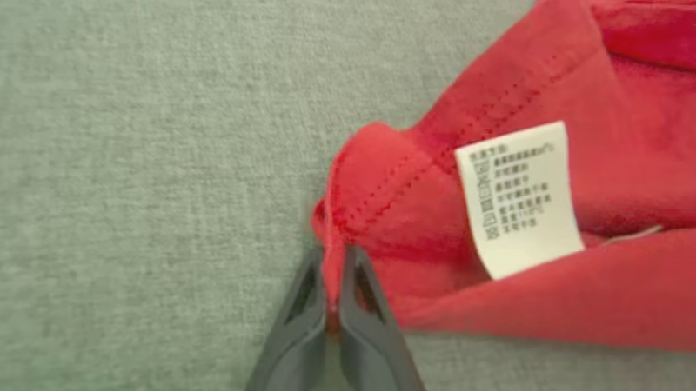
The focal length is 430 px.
Taking depth into account, what's the distance between the white care label @ (518, 199) and pixel (33, 261)?
Answer: about 10.3 centimeters
Measure the straight-line distance from pixel (391, 11) to pixel (339, 174).
Answer: about 7.7 centimeters
In this picture, how far from the camera is the garment @ (639, 177)?
Answer: about 11.8 centimeters
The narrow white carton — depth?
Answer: No narrow white carton in view, so I can't say.
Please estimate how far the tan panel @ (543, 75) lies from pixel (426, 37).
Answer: I can't see the tan panel here.
